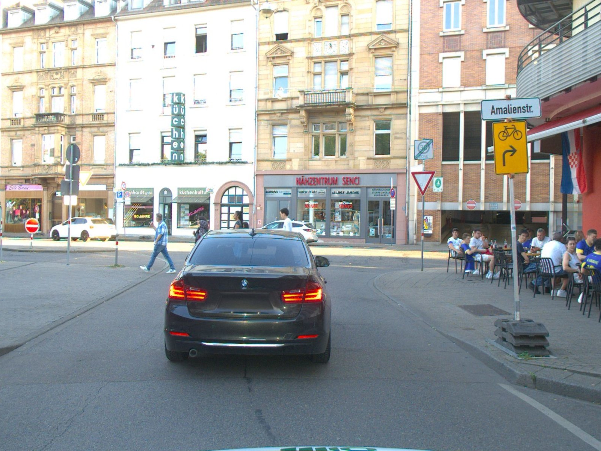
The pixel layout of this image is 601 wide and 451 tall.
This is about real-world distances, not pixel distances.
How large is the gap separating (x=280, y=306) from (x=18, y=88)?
2002 inches

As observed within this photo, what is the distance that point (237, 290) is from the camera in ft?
19.1

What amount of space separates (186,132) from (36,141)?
42.4 feet

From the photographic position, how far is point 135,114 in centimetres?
4595

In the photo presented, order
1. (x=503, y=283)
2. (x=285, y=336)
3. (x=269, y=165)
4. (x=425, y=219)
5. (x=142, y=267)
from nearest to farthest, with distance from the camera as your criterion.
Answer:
(x=285, y=336) → (x=503, y=283) → (x=142, y=267) → (x=425, y=219) → (x=269, y=165)

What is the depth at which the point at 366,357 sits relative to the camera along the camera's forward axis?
23.0 feet

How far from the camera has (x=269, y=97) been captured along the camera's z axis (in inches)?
1662

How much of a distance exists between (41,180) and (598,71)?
4527 cm

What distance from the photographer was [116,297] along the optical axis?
41.2 feet

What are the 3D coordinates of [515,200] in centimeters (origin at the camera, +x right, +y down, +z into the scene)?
(1302, -144, 3673)

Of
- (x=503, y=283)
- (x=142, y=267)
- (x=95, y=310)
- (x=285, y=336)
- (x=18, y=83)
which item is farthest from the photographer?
(x=18, y=83)

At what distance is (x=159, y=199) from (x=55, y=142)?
10057 mm

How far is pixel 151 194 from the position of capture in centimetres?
4540

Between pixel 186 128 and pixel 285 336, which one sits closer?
pixel 285 336

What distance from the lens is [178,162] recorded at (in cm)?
4439

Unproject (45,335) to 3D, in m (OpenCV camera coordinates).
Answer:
(-3.52, 1.45, 8.36)

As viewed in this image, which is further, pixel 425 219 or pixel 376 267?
pixel 425 219

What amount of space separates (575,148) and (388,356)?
1233 cm

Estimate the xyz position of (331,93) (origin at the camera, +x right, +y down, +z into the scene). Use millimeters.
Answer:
(2034, -8221, 39681)

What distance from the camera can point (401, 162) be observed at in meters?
39.0

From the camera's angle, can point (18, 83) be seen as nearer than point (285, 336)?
No

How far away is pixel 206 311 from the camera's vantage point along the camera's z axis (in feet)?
19.0

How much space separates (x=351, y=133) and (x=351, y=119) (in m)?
1.06
